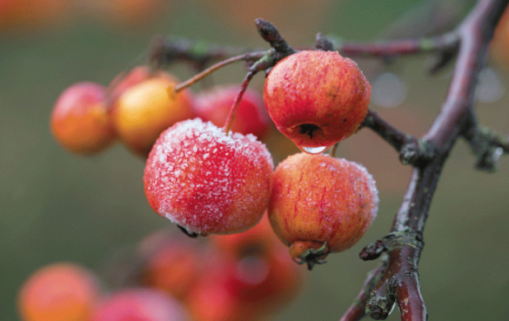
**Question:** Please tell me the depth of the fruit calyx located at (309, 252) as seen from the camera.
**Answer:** The distance between the lens and the fruit calyx located at (309, 252) is 166 mm.

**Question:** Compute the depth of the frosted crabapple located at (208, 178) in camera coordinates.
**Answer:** The frosted crabapple located at (208, 178) appears at a camera distance of 162 mm.

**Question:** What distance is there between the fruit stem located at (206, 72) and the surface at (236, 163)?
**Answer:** The fruit stem located at (206, 72) and the surface at (236, 163) are 24 mm apart.

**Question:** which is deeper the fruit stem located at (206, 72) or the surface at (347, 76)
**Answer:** Of the fruit stem located at (206, 72) and the surface at (347, 76), the one farther from the camera is the fruit stem located at (206, 72).

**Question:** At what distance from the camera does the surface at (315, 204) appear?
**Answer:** Along the camera's viewing axis, the surface at (315, 204) is 164 mm out.

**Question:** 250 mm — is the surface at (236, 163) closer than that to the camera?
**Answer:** Yes.

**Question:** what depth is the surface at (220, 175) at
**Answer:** From the lens, the surface at (220, 175) is about 162 mm away.

